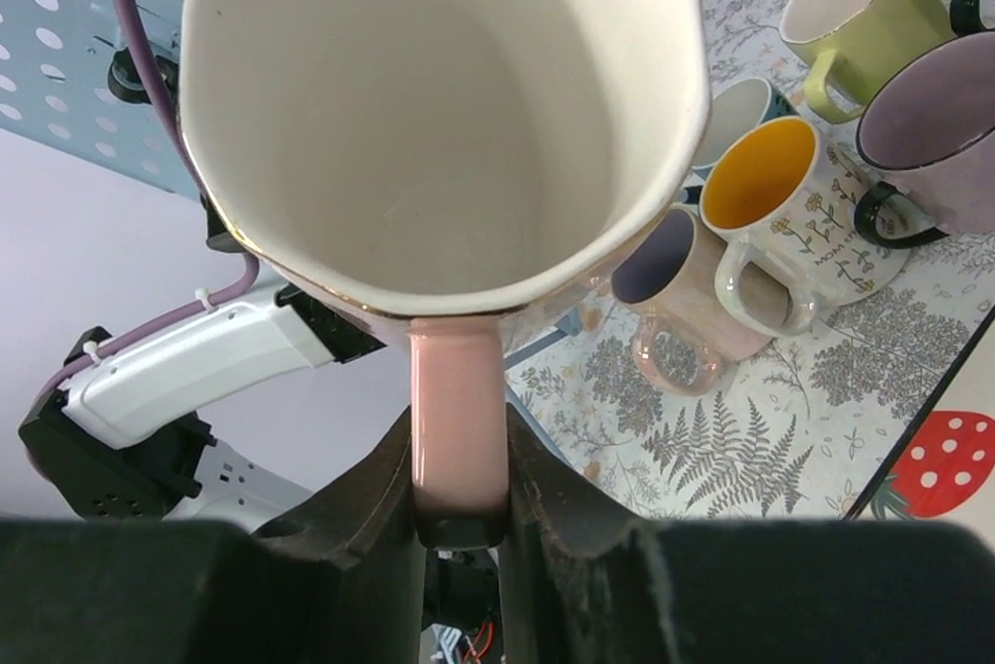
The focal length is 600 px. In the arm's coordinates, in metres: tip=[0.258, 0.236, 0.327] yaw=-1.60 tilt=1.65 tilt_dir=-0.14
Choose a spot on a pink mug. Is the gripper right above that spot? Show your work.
Pink mug: pixel (441, 145)
Going straight down, the gripper lands: right of the image
Offset right in the image: about 0.031 m, ignoring height (the point only appears left of the landing spot because of the viewpoint)
Offset up in the image: about 0.060 m
Image right, in the arm's axes = (cos(yaw), sin(yaw)) = (cos(-1.60), sin(-1.60)) = (-0.029, -1.000)
Image up, in the arm's axes = (-sin(yaw), cos(yaw)) = (1.000, -0.029)
Move = offset right * image right + offset up * image up = 0.031 * (-0.029, -1.000) + 0.060 * (1.000, -0.029) = (0.059, -0.033) m
Target = tip + move = (0.258, 0.236) + (0.059, -0.033) = (0.317, 0.203) m
Distance to move = sqrt(0.059^2 + (-0.033)^2) = 0.068 m
Lined up (within 0.02 m)? 0.068 >= 0.02, so no
